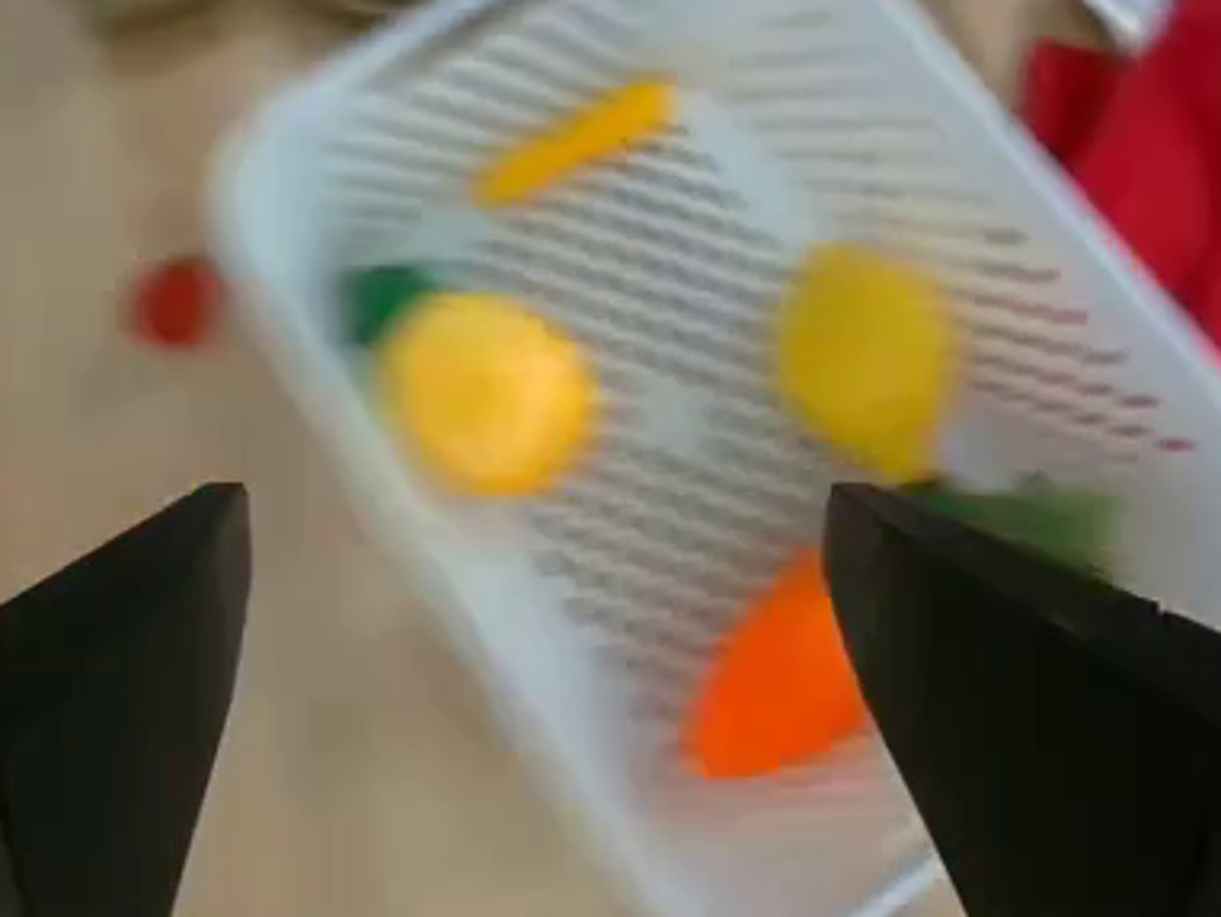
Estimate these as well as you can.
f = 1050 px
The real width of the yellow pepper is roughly 1.7 inches.
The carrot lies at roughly 11.7 inches from the camera.
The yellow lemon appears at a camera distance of 9.8 inches.
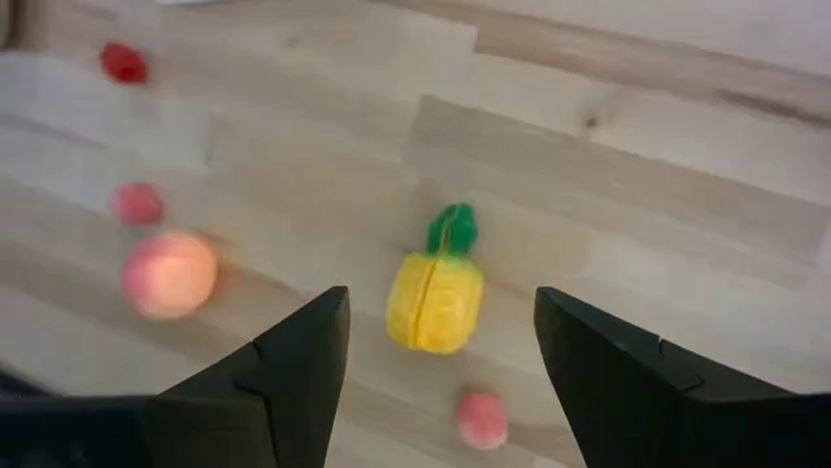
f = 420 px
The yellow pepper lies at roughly 8.1 inches from the camera.
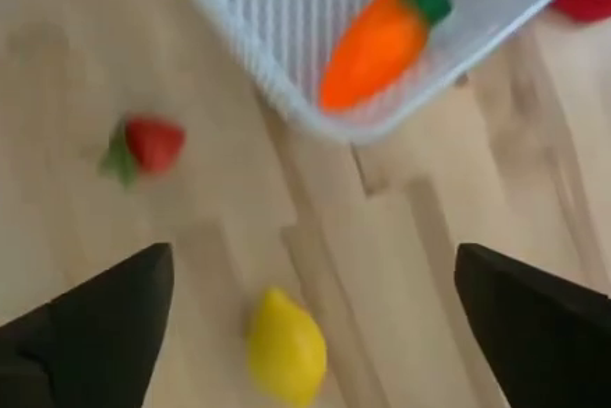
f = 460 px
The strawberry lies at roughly 9.5 inches from the camera.
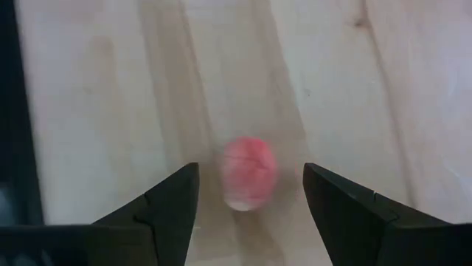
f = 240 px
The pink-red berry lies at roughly 4.0 inches from the camera.
